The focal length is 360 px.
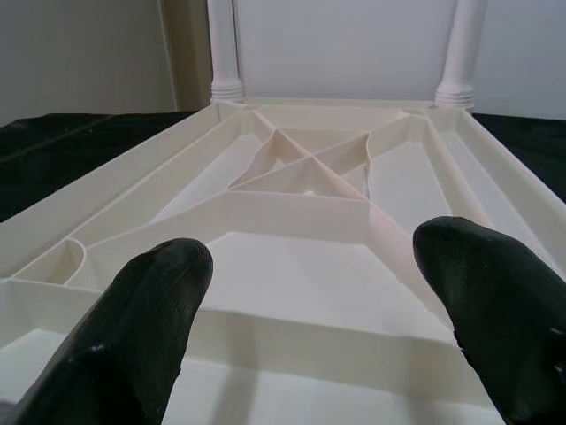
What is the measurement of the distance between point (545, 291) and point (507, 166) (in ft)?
0.76

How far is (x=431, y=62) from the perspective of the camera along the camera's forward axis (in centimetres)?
45.6

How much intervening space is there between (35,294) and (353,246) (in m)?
0.17

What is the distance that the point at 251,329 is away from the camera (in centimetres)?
13.7

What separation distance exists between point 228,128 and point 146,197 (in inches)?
9.00

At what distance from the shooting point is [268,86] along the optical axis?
0.52 m

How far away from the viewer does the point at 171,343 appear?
0.246 ft

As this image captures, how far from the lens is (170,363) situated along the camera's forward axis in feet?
0.24

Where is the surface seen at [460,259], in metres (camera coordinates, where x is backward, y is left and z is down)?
(-0.080, -0.040, 0.012)

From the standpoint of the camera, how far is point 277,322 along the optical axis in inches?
5.23

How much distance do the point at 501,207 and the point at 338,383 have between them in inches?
6.76

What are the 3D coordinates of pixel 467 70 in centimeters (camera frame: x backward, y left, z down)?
(-44.5, -23.0, -17.2)

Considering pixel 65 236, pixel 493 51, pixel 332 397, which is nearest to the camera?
pixel 332 397

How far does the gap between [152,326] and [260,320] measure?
0.07 m

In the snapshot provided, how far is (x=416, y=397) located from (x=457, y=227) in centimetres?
7.7

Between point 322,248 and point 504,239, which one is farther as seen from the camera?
point 322,248

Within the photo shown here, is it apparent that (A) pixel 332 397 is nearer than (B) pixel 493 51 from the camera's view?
Yes

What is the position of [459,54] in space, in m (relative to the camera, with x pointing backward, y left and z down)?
(-0.443, -0.219, -0.191)

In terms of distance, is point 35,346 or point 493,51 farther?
point 493,51

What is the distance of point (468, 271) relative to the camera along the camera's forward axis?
0.08 meters

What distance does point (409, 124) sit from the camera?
43.3 cm

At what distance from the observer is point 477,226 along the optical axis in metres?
0.09

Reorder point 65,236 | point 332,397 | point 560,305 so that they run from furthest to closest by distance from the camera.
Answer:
1. point 65,236
2. point 332,397
3. point 560,305
